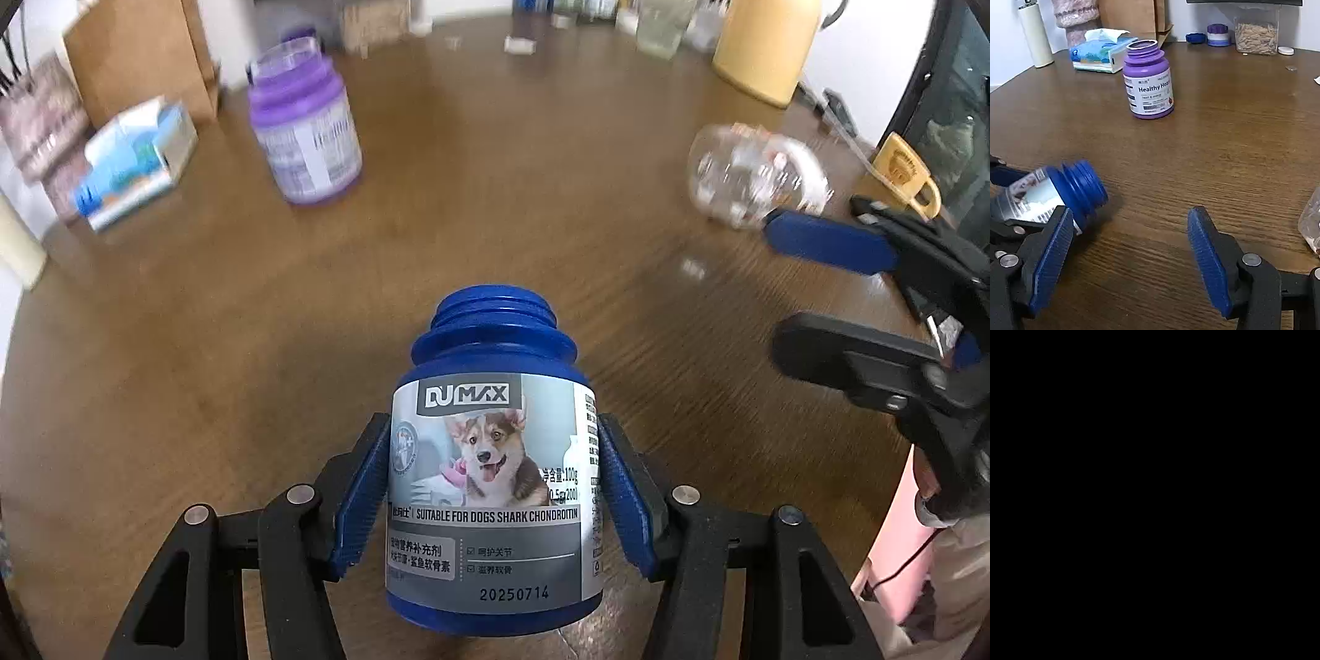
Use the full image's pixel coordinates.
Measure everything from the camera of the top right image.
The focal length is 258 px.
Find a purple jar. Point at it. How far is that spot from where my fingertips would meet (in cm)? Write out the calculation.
Where the fingertips would meet: at (1132, 213), depth ≈ 12.9 cm
Purple jar: at (1148, 85), depth ≈ 32.1 cm
Ahead = object depth - fingertip depth = 32.1 - 12.9 = 19.2 cm
Right of the fingertips ≈ 2.3 cm
Down from the fingertips ≈ -10.8 cm
Total distance = sqrt(ahead^2 + right^2 + down^2) = sqrt(19.2^2 + 2.3^2 + (-10.8)^2) = 22.1 cm
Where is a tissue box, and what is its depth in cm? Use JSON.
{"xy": [1101, 56], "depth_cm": 51.2}
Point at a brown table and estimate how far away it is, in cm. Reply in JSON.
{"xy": [1260, 131], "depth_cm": 28.8}
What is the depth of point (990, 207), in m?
0.170
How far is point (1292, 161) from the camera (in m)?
0.237
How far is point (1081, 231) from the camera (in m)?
0.187
